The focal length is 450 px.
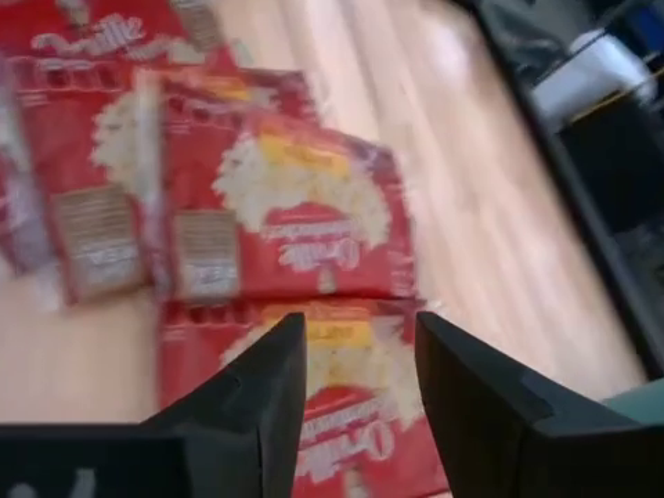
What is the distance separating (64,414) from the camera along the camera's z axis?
0.529 ft

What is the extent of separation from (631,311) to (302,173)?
37.3 centimetres

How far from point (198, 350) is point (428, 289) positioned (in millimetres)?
169

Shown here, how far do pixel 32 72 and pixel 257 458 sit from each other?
0.193 m

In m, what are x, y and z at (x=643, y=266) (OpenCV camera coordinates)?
(1.786, 0.100, 2.587)

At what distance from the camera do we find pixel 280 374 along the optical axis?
0.073 meters

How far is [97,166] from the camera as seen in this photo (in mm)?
186

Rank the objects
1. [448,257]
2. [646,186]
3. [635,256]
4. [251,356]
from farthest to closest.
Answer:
[635,256] > [646,186] > [448,257] > [251,356]

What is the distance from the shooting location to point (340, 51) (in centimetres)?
39.2

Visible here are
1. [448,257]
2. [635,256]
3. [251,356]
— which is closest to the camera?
[251,356]

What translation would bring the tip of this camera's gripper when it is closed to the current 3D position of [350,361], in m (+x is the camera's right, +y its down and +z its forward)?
(0.000, 0.038, 0.119)

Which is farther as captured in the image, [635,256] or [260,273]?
[635,256]

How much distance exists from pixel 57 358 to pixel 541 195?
18.00 inches

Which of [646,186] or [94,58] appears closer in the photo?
[94,58]

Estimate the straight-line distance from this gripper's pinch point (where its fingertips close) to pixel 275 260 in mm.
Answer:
115

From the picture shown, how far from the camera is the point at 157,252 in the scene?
191mm

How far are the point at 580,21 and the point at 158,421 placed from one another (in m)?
5.571

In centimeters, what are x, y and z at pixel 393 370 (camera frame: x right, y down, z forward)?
(3.3, 6.4, 24.0)

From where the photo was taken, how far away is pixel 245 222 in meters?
0.212

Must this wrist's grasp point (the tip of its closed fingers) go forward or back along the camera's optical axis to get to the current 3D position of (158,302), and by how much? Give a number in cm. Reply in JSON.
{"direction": "forward", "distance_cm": 8.2}

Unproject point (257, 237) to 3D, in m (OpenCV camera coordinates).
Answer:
(-0.035, -0.005, 0.214)

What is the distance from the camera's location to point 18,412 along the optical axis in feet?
0.506

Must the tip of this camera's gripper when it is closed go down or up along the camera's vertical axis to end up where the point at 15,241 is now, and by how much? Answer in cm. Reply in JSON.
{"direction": "up", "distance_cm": 2.2}

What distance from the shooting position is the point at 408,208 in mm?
337

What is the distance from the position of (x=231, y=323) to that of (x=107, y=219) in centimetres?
6.8

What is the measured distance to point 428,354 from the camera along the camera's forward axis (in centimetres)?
9.5

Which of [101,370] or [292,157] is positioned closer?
[101,370]
